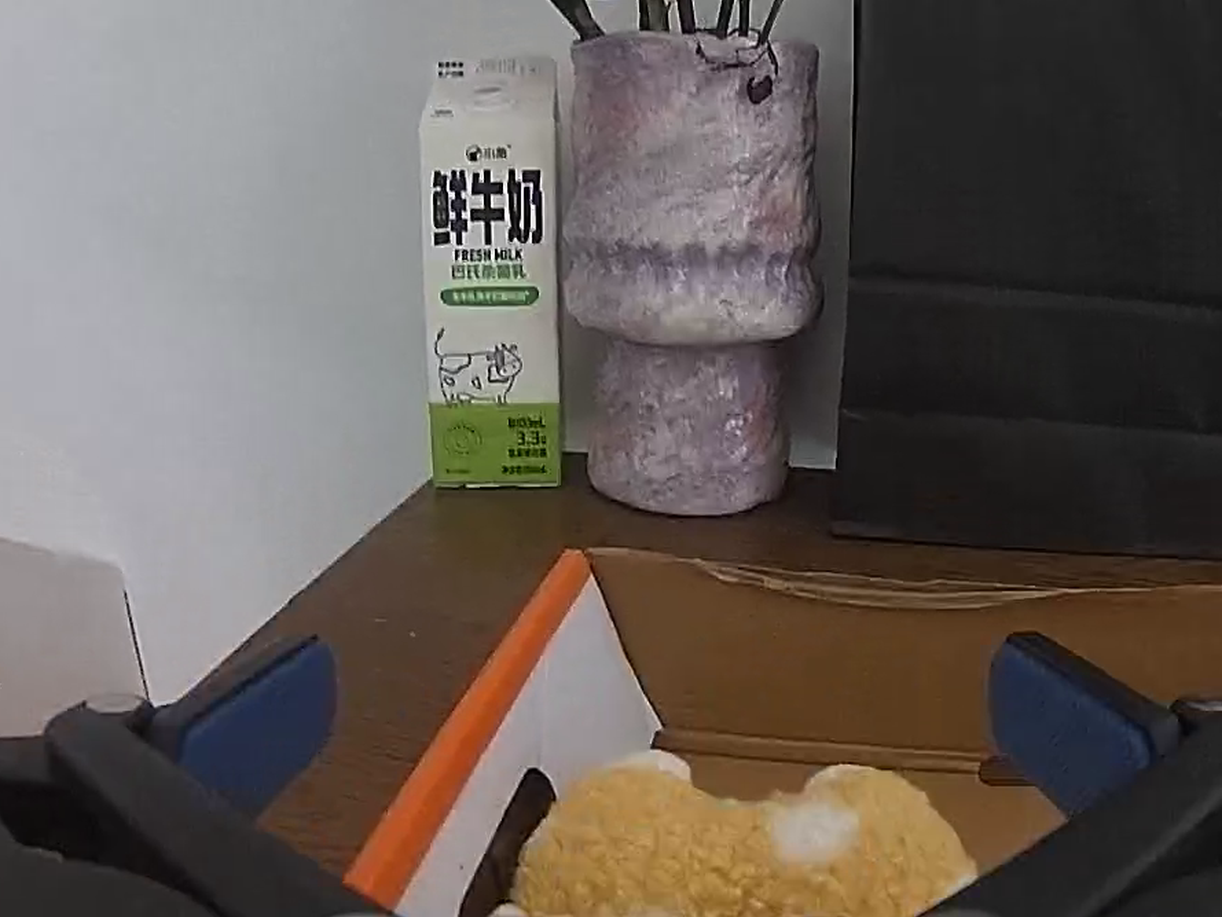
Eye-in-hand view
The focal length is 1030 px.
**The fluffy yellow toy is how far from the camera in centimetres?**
20.1 cm

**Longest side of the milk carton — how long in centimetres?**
23.5 cm

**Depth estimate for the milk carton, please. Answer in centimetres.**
53.9 cm

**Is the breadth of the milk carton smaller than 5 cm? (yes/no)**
No

